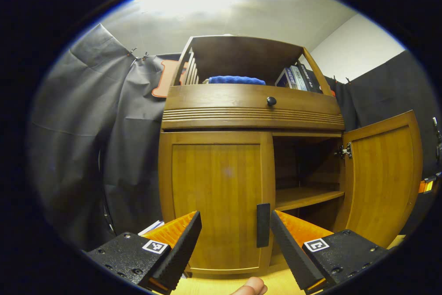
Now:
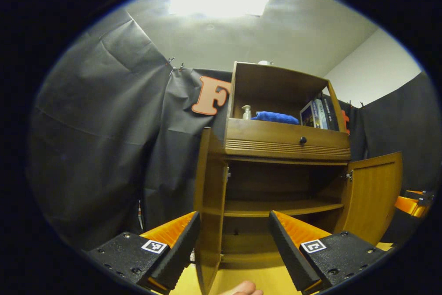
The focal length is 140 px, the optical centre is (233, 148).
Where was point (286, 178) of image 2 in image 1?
hidden
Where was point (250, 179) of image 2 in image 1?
hidden
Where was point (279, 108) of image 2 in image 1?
hidden
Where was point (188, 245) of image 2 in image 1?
on the gripper
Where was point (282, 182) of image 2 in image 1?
hidden
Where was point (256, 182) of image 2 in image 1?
hidden
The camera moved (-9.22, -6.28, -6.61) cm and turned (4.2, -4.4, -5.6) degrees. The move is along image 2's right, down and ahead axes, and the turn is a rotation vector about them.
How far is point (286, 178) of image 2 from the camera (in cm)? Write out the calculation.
Match in image 1: hidden, so can't triangulate
Depth ≈ 73.8 cm
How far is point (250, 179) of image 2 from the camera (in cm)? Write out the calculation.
Match in image 1: hidden, so can't triangulate
Depth ≈ 74.0 cm
